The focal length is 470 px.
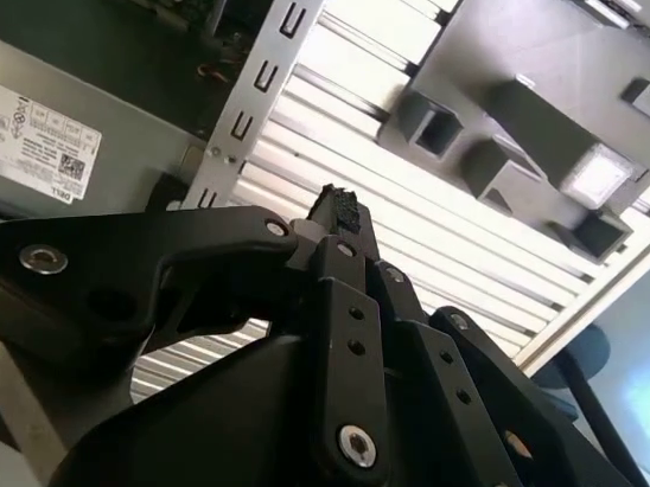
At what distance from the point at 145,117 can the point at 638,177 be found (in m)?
0.364

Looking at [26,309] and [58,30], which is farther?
[58,30]

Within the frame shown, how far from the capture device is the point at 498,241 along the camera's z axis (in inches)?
16.37

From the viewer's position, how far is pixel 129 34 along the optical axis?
10.20 inches

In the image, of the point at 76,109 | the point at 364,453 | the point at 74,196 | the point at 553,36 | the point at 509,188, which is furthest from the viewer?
the point at 509,188

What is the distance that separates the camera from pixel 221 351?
47.3cm

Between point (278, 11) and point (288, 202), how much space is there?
0.238 meters

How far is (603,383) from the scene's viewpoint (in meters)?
1.697

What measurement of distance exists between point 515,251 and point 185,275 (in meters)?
0.386

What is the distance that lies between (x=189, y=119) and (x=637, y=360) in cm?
189.2

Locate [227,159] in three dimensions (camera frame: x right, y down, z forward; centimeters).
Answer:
(-4.0, -3.5, 19.3)

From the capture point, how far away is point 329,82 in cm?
34.1

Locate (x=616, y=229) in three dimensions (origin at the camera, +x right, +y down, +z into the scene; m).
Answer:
(0.230, -0.011, 0.367)

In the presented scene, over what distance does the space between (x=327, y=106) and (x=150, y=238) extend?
0.939ft

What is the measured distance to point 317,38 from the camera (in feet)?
1.066

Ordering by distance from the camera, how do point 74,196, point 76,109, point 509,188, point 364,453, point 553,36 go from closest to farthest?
point 364,453, point 76,109, point 74,196, point 553,36, point 509,188

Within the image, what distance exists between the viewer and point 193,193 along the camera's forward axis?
0.202 metres

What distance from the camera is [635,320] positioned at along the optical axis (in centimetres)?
153.1

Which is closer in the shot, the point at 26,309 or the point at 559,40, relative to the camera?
the point at 26,309

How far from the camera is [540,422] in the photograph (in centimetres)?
8.9

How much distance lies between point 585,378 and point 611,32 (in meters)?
1.511

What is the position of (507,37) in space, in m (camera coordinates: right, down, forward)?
(0.125, -0.142, 0.318)

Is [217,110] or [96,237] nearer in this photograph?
[96,237]
